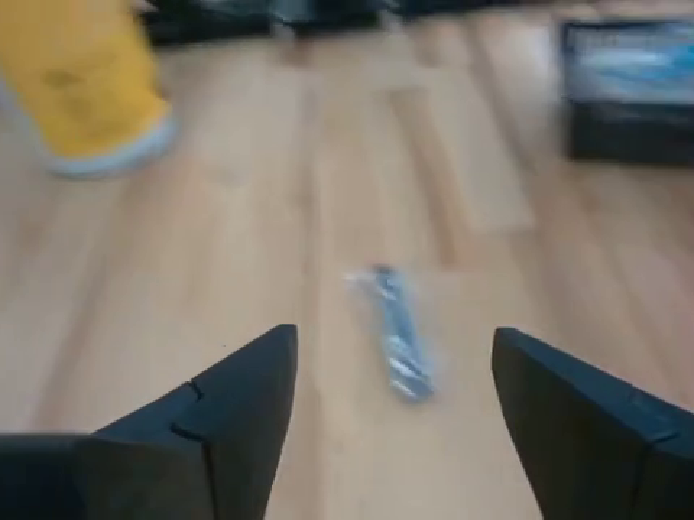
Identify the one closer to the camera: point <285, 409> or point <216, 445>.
point <216, 445>
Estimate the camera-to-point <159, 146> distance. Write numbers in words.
thirty-six centimetres
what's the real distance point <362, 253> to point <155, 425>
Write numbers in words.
twenty-two centimetres
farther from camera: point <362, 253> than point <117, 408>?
yes
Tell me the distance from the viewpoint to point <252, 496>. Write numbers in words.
eight centimetres
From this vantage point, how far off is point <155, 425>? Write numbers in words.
six centimetres
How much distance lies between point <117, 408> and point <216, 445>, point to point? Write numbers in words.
nineteen centimetres
